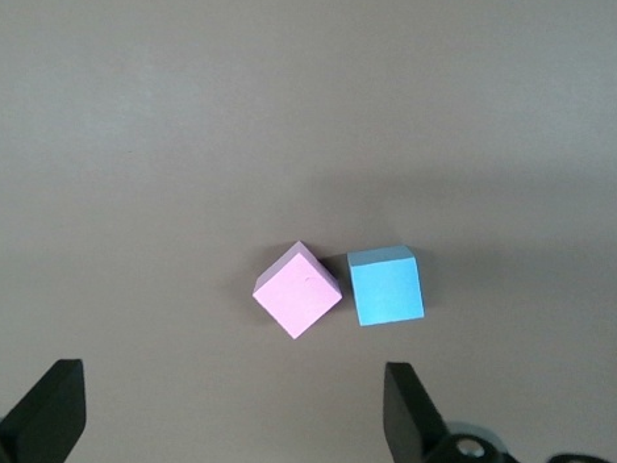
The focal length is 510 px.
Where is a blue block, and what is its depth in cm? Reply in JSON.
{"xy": [386, 278], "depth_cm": 48.2}
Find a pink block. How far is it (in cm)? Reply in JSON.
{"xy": [297, 291], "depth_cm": 48.9}
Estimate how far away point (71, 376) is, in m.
0.14
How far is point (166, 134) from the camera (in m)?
0.54
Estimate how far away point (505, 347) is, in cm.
54.2
